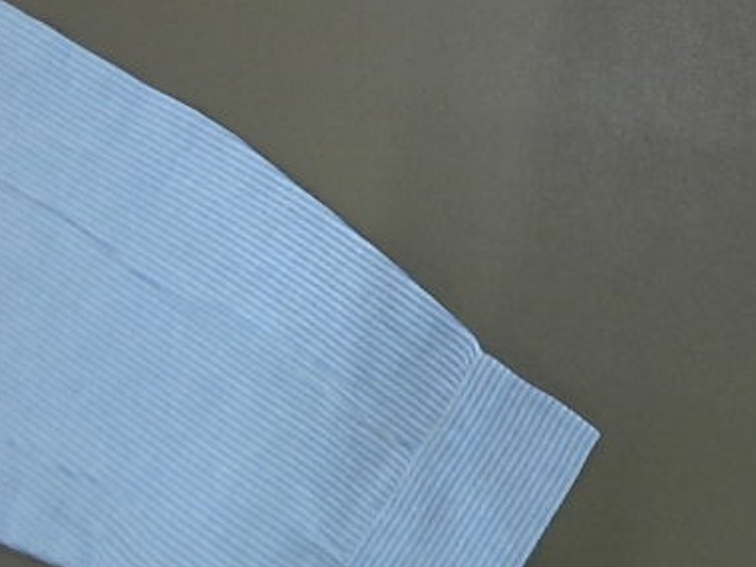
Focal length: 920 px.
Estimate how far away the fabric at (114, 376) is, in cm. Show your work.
True size ≈ 14.4 cm
Endpoints: (14, 548), (248, 148)
Size in the image = √((248 − 14)² + (548 − 148)²) = 463 px
Depth = focal length × true size ÷ size in the image = 920 × 14.4 ÷ 463 = 28.6 cm
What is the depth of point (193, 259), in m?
0.29
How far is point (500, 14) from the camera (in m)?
0.29
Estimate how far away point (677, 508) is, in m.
0.27
